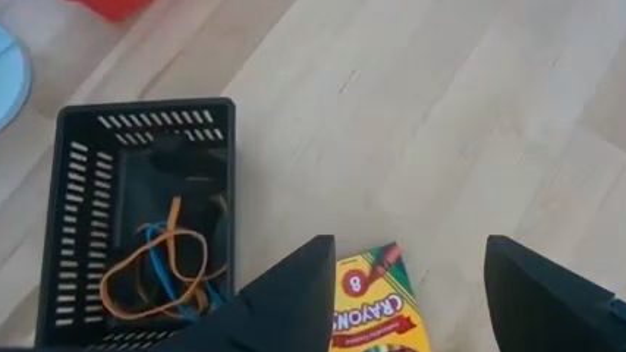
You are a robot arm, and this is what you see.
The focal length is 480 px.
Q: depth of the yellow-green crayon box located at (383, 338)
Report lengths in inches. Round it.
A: approximately 12 in
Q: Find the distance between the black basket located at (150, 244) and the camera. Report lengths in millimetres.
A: approximately 324 mm
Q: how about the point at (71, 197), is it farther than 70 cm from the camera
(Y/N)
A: N
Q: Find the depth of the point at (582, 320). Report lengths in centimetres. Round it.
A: approximately 6 cm
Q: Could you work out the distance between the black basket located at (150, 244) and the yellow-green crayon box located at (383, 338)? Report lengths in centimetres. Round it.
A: approximately 16 cm
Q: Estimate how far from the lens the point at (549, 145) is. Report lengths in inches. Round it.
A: approximately 13 in
